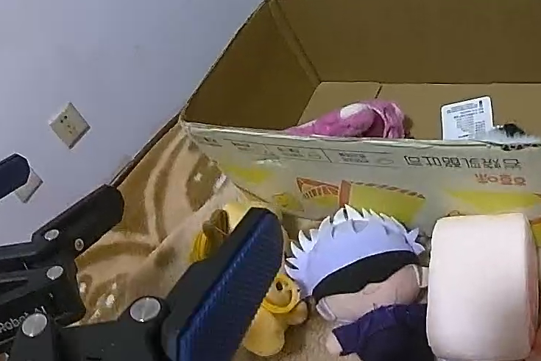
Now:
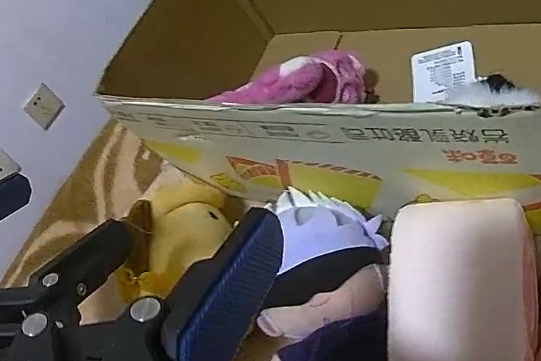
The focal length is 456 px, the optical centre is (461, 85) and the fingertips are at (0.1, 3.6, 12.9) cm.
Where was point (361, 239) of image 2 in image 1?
[403, 245]
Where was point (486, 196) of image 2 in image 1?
[502, 211]
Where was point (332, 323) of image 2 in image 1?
[379, 308]
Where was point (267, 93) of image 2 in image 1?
[329, 130]
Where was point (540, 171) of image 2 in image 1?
out of view
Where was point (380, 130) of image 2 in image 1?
[432, 158]
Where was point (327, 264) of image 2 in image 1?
[375, 263]
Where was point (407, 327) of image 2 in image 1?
[441, 309]
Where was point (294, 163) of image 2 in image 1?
[356, 184]
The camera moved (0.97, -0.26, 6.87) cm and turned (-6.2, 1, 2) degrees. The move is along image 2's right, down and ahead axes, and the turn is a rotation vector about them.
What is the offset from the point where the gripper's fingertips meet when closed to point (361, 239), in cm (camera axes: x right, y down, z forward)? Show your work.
In image 1: (403, 245)
Lens distortion: small
Without the rotation = (403, 245) rotated by (6.2, -1, -2) degrees = (401, 194)
Parallax in y = 194 - 239 = -45 px
Pixels from centre = 194 - 85 = 109 px
Depth = (focal length * move down - pixels from centre * move ahead) / parallax = (456 * (-0.26) - 109 * 6.87) / (-45) = (-118.56 - 748.83) / (-45) = -867.39 / (-45) = 19.3 cm
Right of the camera ~ -4.5 cm
Down from the camera ~ 6.9 cm
From the fingertips = (right, down, depth) - fingertips = (-4.5, 6.9, 19.3) - (0.1, 3.6, 12.9) = (-4.6, 3.3, 6.4) cm
Between the fingers? no
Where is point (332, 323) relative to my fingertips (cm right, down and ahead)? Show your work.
In image 1: (379, 308)
Lens distortion: significant, but it mostly cancels in the depth
Without the rotation = (379, 308) rotated by (6.2, -1, -2) degrees = (381, 253)
Parallax in y = 253 - 323 = -70 px
Pixels from centre = 253 - 85 = 168 px
Depth = (focal length * move down - pixels from centre * move ahead) / parallax = (456 * (-0.26) - 168 * 6.87) / (-70) = (-118.56 - 1154.16) / (-70) = -1272.72 / (-70) = 18.2 cm
Right of the camera ~ -5.9 cm
Down from the camera ~ 11.0 cm
From the fingertips = (right, down, depth) - fingertips = (-5.9, 11.0, 18.2) - (0.1, 3.6, 12.9) = (-6.0, 7.4, 5.3) cm
Between the fingers? no
